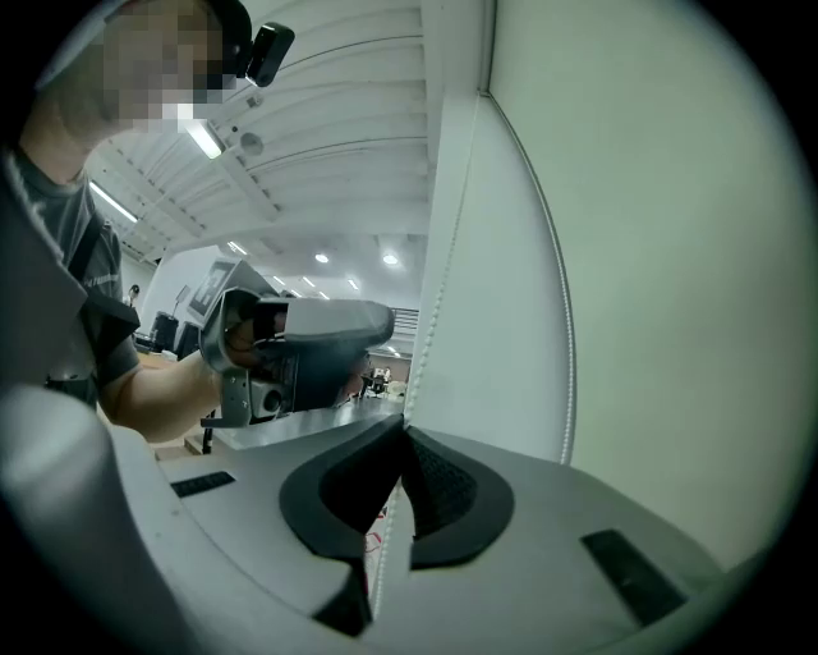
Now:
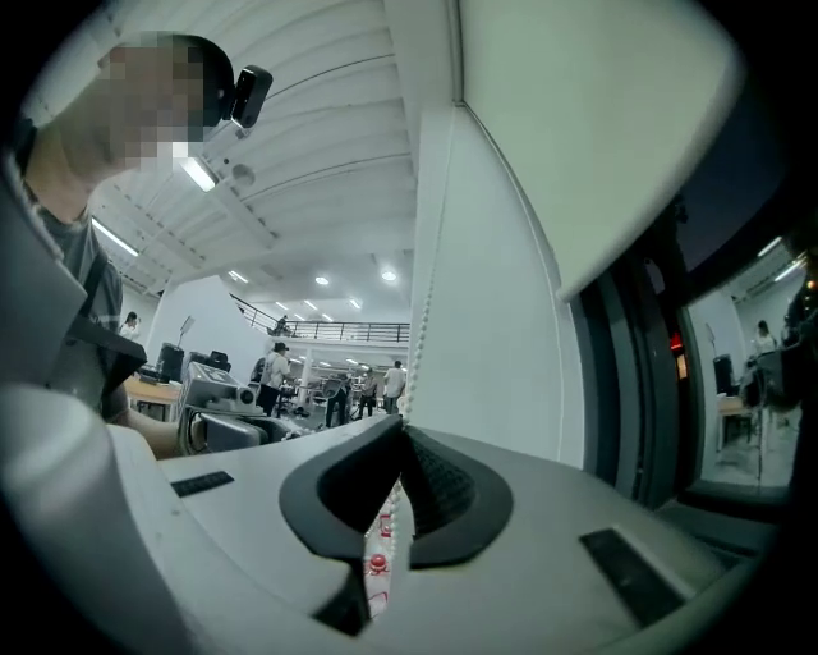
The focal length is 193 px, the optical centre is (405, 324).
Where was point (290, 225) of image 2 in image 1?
[295, 200]
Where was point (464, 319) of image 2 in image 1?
[471, 319]
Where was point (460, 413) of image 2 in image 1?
[458, 414]
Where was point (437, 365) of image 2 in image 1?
[440, 363]
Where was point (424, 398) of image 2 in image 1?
[429, 398]
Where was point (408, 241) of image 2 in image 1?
[415, 227]
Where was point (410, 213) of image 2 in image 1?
[420, 198]
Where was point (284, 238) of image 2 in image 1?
[288, 212]
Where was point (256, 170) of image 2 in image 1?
[265, 141]
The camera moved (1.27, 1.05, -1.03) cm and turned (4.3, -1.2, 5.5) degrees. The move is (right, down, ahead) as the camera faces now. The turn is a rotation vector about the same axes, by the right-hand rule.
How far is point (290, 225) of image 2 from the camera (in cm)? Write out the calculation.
Same point in image 1: (295, 200)
Lens distortion: too large to triangulate
Depth by eye ≈ 178.6 cm
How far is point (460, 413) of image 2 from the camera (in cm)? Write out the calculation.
Same point in image 1: (458, 414)
Lens distortion: small
With the camera's turn undone = (458, 414) rotated by (-4.3, 1.2, -5.5) degrees = (474, 427)
Shift in x = 474 - 460 = 14 px
Pixels from centre = 474 - 405 = 69 px
Depth = (focal length * move right - pixels from centre * move ahead) / shift = (193 * 1.27 - 69 * (-1.03)) / 14 = (245.11 - (-71.07)) / 14 = 316.18 / 14 = 22.6 cm
